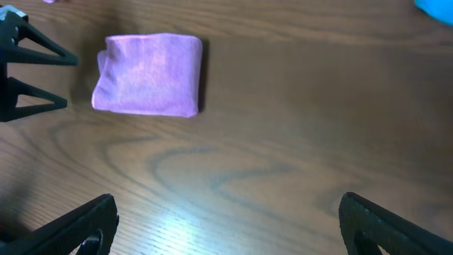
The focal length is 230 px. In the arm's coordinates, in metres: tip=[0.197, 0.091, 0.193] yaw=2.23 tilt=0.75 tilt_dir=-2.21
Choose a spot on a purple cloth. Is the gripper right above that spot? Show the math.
Purple cloth: pixel (148, 64)
Going straight down, the gripper lands at: (264, 200)
Error right in the image ≈ -0.154 m
Error up in the image ≈ 0.186 m
Image right, in the arm's axes = (cos(yaw), sin(yaw)) = (cos(2.23), sin(2.23)) = (-0.612, 0.790)
Image up, in the arm's axes = (-sin(yaw), cos(yaw)) = (-0.790, -0.612)
Move = error right × image right + error up × image up = -0.154 × (-0.612, 0.790) + 0.186 × (-0.790, -0.612) = (-0.053, -0.235) m
New position = tip + move = (0.197, 0.091) + (-0.053, -0.235) = (0.144, -0.144) m
Length of the move = √((-0.053)² + (-0.235)²) = 0.241 m
Lined up (within 0.02 m)? 0.241 ≥ 0.02, so no
